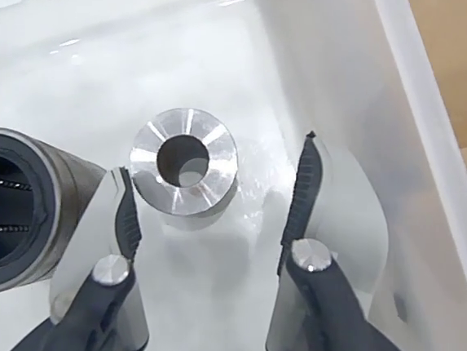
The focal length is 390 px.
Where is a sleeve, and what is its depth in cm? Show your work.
Location: (182, 192)
Endpoints: (180, 216), (187, 107)
Size in the image = √((187 − 180)² + (216 − 107)²) = 109 px
Physical size ≈ 3.8 cm
Depth = focal length × physical size / size in the image = 390 × 3.8 / 109 = 13.6 cm
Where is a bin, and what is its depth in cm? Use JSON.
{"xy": [407, 80], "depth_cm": 8.7}
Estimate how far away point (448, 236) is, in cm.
8.3
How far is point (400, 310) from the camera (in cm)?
12.2
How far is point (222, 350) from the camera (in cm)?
17.6
